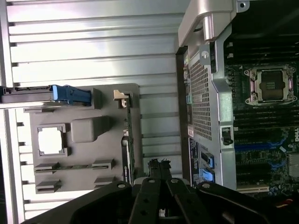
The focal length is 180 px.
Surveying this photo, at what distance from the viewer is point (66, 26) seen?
1.185 ft

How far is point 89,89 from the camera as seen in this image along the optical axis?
1.051ft

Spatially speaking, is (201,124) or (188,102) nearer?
(201,124)

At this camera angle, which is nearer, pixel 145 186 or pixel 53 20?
pixel 145 186

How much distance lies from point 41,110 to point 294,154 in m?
0.475

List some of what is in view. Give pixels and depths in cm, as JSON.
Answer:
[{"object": "pale metal bracket", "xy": [120, 97], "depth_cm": 24.2}, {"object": "gpu", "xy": [125, 151], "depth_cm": 28.8}]

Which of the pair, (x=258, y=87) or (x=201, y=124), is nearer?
(x=201, y=124)

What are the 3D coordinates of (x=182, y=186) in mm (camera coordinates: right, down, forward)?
(19, 41, 104)

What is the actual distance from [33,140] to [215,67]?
354mm

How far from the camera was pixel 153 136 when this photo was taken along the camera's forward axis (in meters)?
0.369

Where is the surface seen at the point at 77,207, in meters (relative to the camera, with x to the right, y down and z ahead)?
(-0.032, 0.042, 0.081)

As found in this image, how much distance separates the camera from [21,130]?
1.206ft

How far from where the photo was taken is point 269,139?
1.156 feet

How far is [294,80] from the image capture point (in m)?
0.352

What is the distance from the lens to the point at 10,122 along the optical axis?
1.199 ft

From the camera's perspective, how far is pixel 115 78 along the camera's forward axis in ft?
1.196

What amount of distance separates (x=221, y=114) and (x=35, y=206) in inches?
15.95

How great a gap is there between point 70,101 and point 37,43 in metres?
0.214
